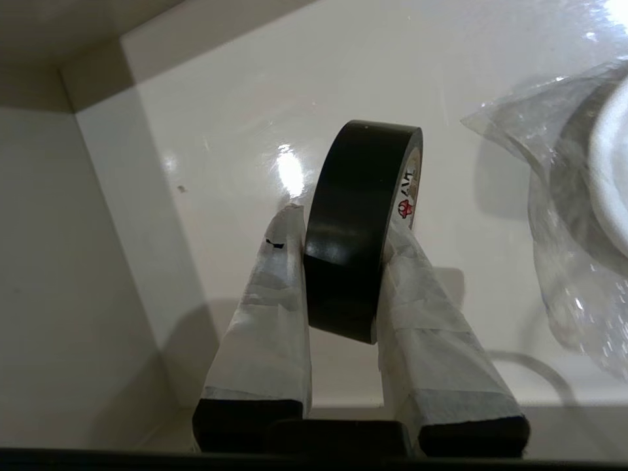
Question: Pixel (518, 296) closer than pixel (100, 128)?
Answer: Yes

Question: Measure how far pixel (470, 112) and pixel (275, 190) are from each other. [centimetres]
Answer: Approximately 12.3 cm

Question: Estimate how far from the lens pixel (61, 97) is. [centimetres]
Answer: Approximately 30.4 cm

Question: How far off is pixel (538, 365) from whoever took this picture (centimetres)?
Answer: Approximately 25.1 cm

